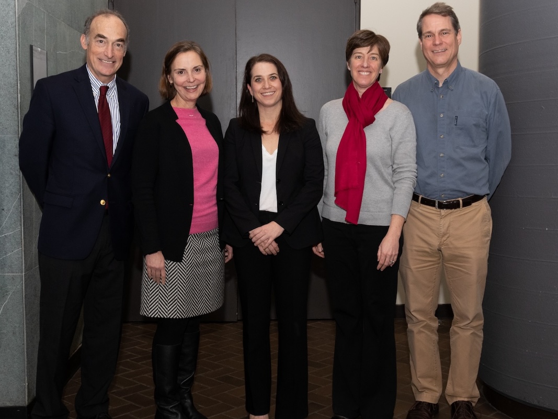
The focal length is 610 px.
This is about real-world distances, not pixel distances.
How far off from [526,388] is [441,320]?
7.70ft

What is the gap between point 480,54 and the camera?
3921mm

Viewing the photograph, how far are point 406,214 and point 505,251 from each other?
85 centimetres

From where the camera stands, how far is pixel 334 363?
3459 millimetres

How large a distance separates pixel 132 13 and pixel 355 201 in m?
3.44

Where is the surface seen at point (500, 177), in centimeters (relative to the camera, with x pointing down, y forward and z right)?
(-18, 352, 126)

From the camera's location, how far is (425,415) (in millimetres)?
3547

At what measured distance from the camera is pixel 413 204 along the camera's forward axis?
3.51m

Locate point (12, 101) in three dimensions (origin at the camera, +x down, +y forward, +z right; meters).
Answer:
(-0.60, 3.41, -1.49)

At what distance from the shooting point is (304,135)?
10.8 ft

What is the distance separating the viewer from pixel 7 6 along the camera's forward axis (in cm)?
335

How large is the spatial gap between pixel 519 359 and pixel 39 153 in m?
2.90

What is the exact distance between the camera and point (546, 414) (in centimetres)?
351

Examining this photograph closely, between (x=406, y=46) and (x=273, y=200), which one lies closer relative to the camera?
(x=273, y=200)

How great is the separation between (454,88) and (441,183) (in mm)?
540

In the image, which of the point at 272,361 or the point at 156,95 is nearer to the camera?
the point at 272,361

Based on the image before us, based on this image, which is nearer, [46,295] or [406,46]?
[46,295]

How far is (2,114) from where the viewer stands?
3.41 meters

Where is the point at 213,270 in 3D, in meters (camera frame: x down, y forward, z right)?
(0.34, 3.37, -0.36)

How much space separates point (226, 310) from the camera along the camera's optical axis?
230 inches

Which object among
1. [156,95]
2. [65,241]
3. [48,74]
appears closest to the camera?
[65,241]

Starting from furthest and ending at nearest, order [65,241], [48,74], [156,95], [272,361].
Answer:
1. [156,95]
2. [272,361]
3. [48,74]
4. [65,241]

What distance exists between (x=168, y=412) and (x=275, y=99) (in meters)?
1.79
